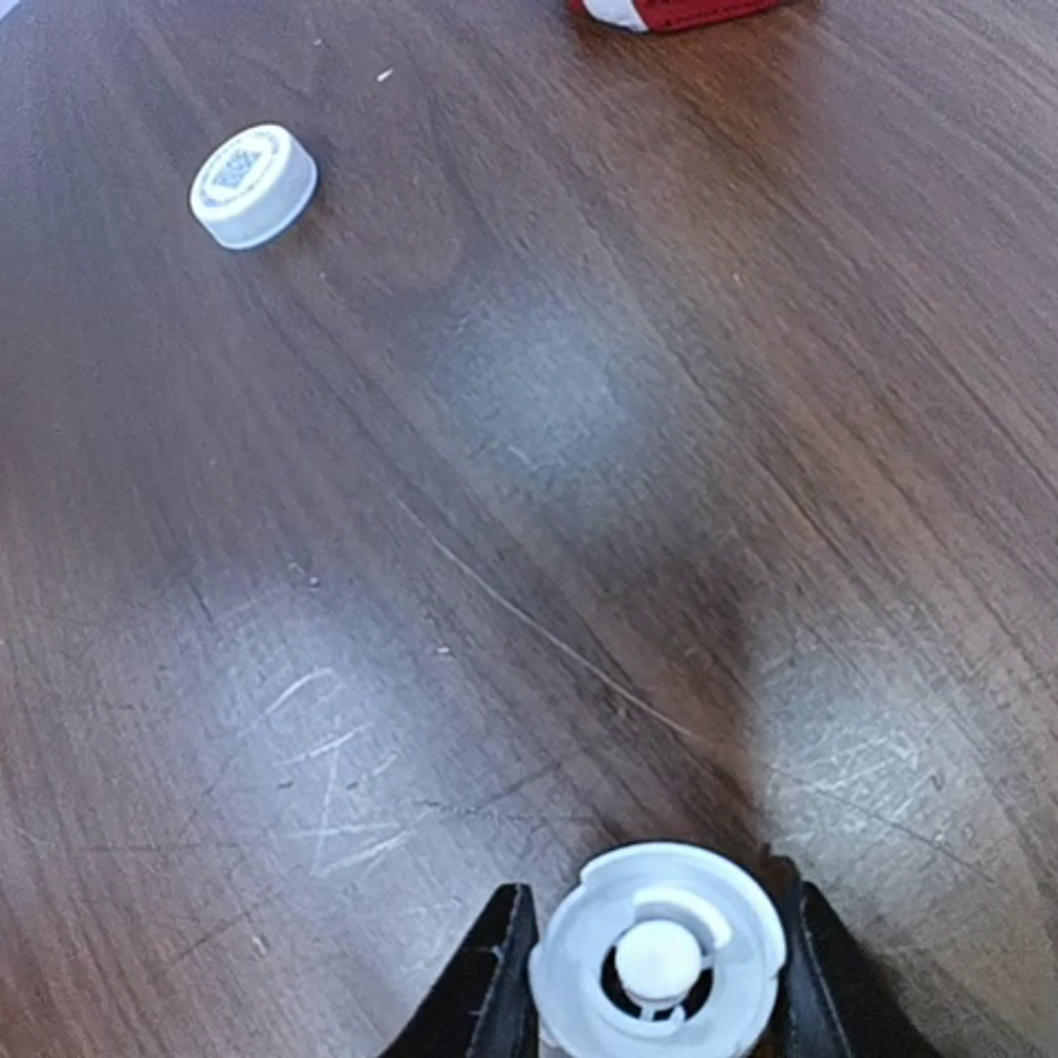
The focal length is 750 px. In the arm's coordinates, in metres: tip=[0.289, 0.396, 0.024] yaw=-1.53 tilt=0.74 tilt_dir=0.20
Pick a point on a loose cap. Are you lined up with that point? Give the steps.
Loose cap: pixel (254, 184)
Going straight down, the gripper lands at: (653, 925)
Error right in the image ≈ -0.088 m
Error up in the image ≈ 0.143 m
Image right, in the arm's axes = (cos(yaw), sin(yaw)) = (cos(-1.53), sin(-1.53)) = (0.041, -0.999)
Image up, in the arm's axes = (-sin(yaw), cos(yaw)) = (0.999, 0.041)
Move = error right * image right + error up * image up = -0.088 * (0.041, -0.999) + 0.143 * (0.999, 0.041) = (0.139, 0.094) m
Goal = tip + move = (0.289, 0.396) + (0.139, 0.094) = (0.428, 0.490) m
Distance to move = sqrt(0.139^2 + 0.094^2) = 0.168 m
Lined up (within 0.02 m)? 0.168 >= 0.02, so no
